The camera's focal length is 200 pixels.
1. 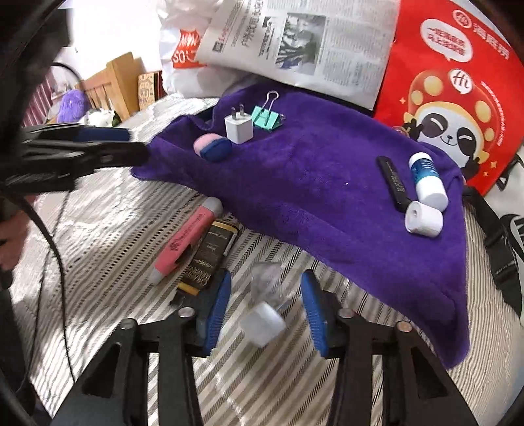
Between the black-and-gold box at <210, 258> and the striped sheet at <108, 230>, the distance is 12.7 cm.
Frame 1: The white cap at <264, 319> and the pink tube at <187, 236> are 8.5 cm apart.
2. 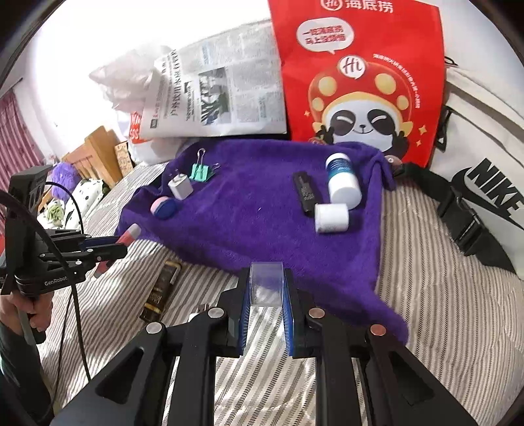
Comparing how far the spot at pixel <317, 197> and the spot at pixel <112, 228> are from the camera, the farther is the spot at pixel <112, 228>.
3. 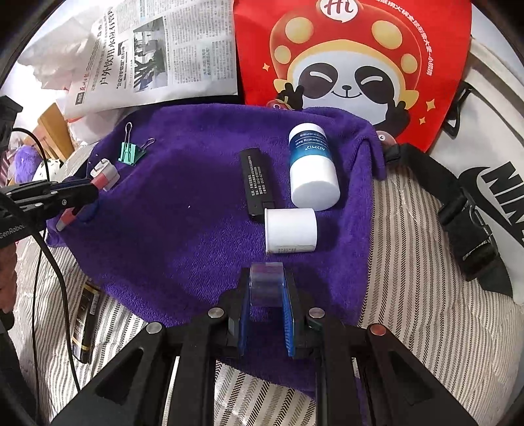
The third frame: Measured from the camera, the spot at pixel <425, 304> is 10.8 cm away.
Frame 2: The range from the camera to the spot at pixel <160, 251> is 23.1 cm.
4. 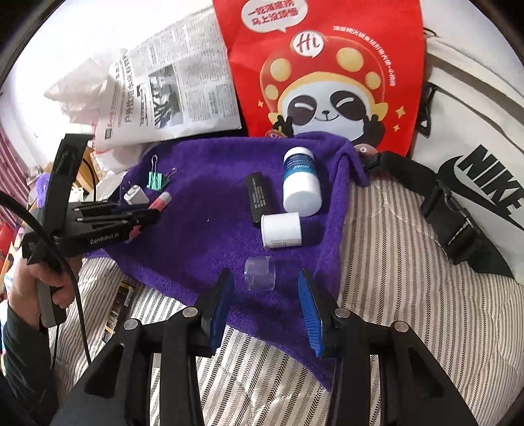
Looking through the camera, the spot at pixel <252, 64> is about 18.3 cm away.
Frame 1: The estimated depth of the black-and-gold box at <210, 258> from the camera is 13.8 cm.
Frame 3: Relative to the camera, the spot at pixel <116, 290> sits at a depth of 9.1 cm.
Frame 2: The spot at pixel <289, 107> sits 26.3 cm from the camera.
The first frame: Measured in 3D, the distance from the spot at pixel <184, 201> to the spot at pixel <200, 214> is 3.6 cm.
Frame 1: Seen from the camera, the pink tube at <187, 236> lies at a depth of 14.6 cm.
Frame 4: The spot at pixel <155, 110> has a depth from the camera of 25.8 cm.
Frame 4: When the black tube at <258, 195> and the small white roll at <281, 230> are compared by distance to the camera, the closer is the small white roll.
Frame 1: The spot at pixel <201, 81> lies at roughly 28.5 cm from the camera.
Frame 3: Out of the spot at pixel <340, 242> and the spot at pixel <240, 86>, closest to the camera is the spot at pixel <340, 242>.
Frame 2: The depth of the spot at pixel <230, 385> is 12.0 cm.
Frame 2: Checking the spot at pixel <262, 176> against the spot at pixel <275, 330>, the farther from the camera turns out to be the spot at pixel <262, 176>.
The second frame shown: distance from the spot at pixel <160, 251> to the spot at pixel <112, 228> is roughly 16.2 cm
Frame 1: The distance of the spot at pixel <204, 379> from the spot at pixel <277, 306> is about 7.3 cm.
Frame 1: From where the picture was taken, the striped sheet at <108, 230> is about 16.1 cm away.
